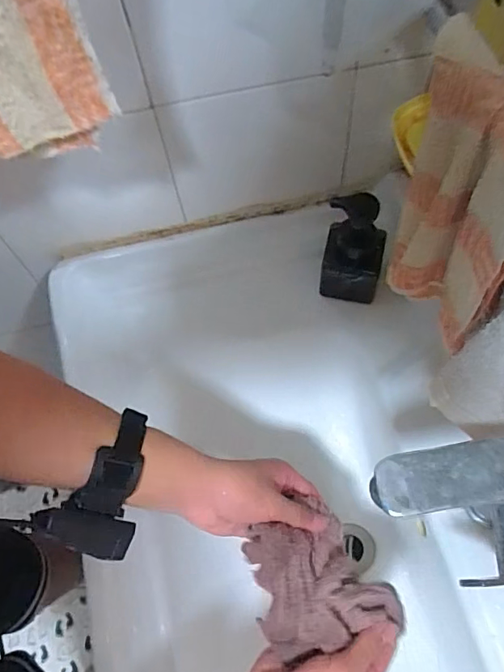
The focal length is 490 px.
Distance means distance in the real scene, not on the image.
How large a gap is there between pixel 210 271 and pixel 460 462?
413 millimetres

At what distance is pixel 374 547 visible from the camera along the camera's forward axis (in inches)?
22.66

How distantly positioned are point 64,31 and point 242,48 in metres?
0.166

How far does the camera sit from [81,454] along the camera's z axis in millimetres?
361

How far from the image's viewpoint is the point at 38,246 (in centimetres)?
59.4

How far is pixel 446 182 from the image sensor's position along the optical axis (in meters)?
0.344

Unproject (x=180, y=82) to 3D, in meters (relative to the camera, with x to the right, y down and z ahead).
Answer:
(-0.064, -0.229, 0.468)

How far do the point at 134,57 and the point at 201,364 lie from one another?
1.051 ft

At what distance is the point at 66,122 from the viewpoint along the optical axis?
0.385 meters

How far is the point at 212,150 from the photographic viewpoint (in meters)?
0.546

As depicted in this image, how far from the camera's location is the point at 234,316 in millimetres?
622

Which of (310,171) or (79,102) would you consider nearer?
(79,102)

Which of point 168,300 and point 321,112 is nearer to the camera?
point 321,112

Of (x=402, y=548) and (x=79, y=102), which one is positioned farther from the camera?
(x=402, y=548)

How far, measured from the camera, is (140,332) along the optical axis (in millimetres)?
612

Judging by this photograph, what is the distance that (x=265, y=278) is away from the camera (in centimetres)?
62.4

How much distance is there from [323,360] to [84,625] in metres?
0.896

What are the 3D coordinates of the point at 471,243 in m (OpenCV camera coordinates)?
(0.153, -0.064, 0.334)

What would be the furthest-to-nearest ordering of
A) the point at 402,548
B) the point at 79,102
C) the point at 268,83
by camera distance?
the point at 402,548
the point at 268,83
the point at 79,102

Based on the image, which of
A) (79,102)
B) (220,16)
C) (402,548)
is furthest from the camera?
(402,548)

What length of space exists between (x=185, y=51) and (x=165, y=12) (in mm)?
34

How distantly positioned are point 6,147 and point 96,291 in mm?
243

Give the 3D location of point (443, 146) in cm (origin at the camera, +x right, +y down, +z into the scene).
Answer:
(13.6, -13.3, 34.5)
